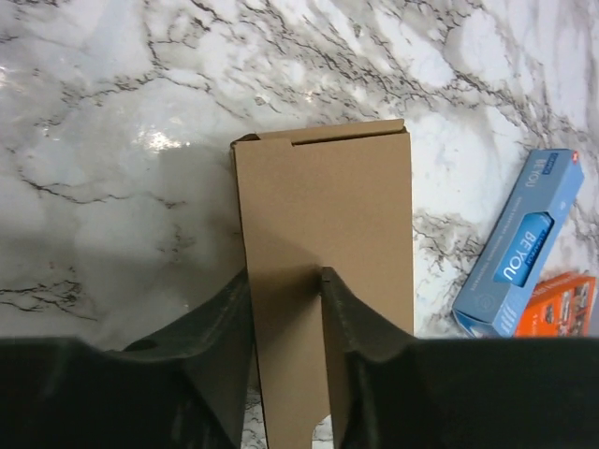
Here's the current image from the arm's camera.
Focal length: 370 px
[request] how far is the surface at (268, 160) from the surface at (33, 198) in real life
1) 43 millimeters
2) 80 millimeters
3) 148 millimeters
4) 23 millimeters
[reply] 2
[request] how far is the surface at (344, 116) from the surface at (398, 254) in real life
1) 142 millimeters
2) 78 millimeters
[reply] 2
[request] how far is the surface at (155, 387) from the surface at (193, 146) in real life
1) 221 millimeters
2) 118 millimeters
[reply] 2
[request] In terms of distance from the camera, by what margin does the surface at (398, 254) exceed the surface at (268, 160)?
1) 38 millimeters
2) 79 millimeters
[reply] 1
